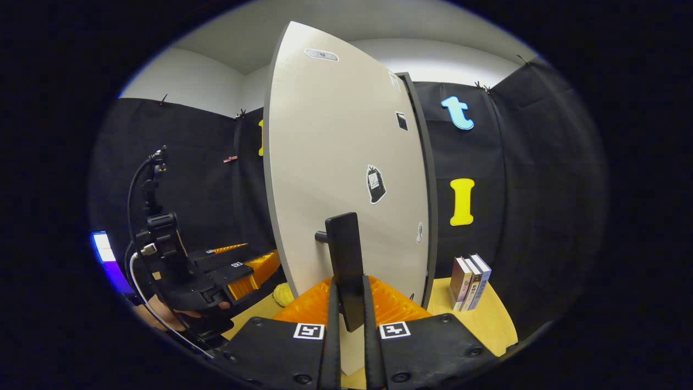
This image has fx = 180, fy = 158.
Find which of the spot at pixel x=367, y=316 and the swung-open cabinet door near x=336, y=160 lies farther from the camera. The swung-open cabinet door near x=336, y=160
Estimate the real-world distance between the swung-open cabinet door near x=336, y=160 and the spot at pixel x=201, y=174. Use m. 1.189 meters
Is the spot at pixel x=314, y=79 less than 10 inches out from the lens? Yes
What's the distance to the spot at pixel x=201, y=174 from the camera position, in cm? 86.9 centimeters
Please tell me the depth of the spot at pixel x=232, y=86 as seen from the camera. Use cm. 101.1 centimeters
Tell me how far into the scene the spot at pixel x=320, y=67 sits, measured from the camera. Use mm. 158 millimeters
